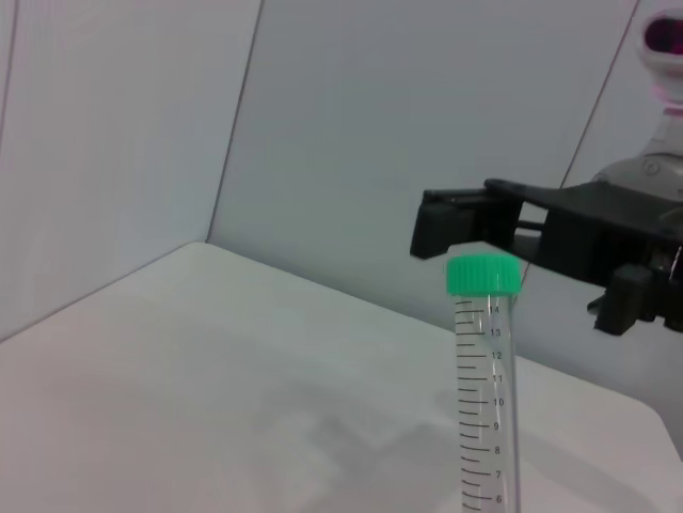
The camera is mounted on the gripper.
nearest pick (pixel (44, 83), pixel (588, 381)) = pixel (44, 83)
range pixel (224, 129) to pixel (284, 278) (mm) = 183
pixel (224, 129) depth estimate (mm) = 742
3D distance between pixel (542, 412) and pixel (350, 97) (mm) = 391
pixel (588, 381) → pixel (661, 373) length (mm) = 77
camera range to pixel (284, 278) (mm) = 759
pixel (350, 97) distance to camera (mm) = 733
